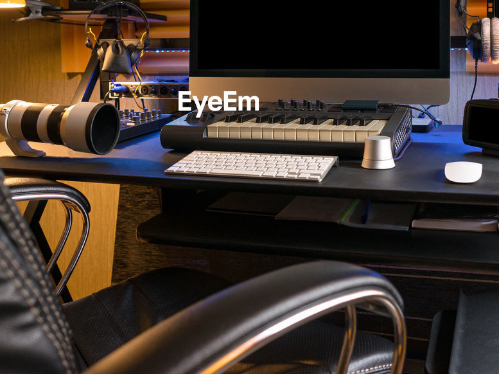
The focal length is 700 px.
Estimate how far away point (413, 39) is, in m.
1.39
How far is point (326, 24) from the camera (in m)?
1.45
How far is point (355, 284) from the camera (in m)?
0.70
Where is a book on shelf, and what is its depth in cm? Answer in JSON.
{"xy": [458, 217], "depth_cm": 123.6}
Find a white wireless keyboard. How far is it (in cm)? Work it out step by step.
Pixel: (254, 166)
Edge pixels: (165, 170), (334, 166)
Size in pixels = √((334 - 165)² + (170 - 166)²) = 169 px
Real size ≈ 27.9 cm
Distance from the camera = focal length × real size / size in pixels = 700 × 27.9 / 169 = 115.6 cm
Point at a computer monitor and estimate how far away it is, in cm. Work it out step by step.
Pixel: (322, 8)
Edge pixels: (191, 13), (448, 3)
Size in pixels = √((448 - 191)² + (13 - 3)²) = 257 px
Real size ≈ 52.9 cm
Distance from the camera = focal length × real size / size in pixels = 700 × 52.9 / 257 = 144.1 cm
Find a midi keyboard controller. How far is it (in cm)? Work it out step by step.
Pixel: (290, 129)
Edge pixels: (159, 134), (411, 122)
Size in pixels = √((411 - 159)² + (134 - 122)²) = 252 px
Real size ≈ 46.4 cm
Distance from the camera = focal length × real size / size in pixels = 700 × 46.4 / 252 = 128.9 cm
